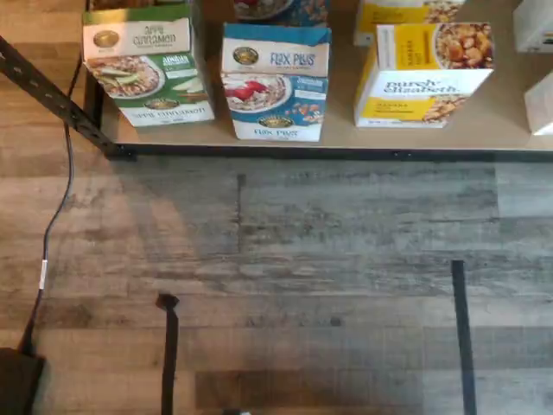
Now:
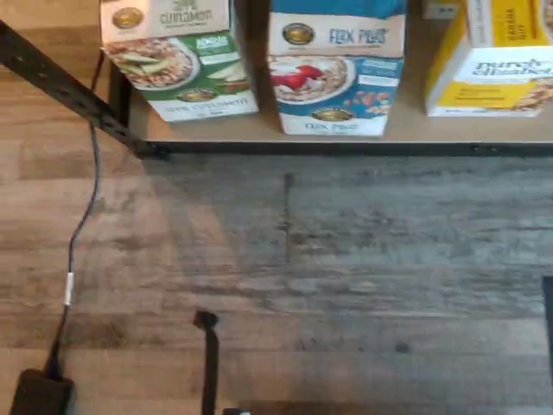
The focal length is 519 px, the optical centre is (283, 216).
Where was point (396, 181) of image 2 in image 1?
[332, 182]
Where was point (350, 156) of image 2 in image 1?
[293, 160]
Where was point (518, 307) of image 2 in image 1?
[432, 286]
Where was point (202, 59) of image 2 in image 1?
[167, 73]
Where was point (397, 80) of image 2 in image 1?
[324, 95]
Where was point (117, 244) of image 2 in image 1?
[87, 235]
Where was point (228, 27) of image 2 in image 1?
[189, 48]
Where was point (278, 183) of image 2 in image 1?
[232, 182]
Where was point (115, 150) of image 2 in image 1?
[87, 151]
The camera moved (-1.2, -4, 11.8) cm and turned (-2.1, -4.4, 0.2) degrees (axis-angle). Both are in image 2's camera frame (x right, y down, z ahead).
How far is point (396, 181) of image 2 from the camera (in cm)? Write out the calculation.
In image 1: (332, 182)
Lens distortion: small
Corrected for the turn = (332, 182) rotated by (2.1, 4.4, -0.2) degrees = (373, 162)
Shift in x = 373 - 396 = -23 px
Pixels from centre = 373 - 283 = 90 px
Depth = (focal length * move right - pixels from centre * move ahead) / shift = (519 * (-1.2) - 90 * 11.8) / (-23) = (-622.8 - 1062) / (-23) = -1684.8 / (-23) = 73.3 cm
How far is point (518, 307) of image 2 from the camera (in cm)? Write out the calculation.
In image 1: (432, 286)
Lens distortion: small
Corrected for the turn = (432, 286) rotated by (2.1, 4.4, -0.2) degrees = (476, 268)
Shift in x = 476 - 518 = -42 px
Pixels from centre = 476 - 283 = 193 px
Depth = (focal length * move right - pixels from centre * move ahead) / shift = (519 * (-1.2) - 193 * 11.8) / (-42) = (-622.8 - 2277.4) / (-42) = -2900.2 / (-42) = 69.1 cm
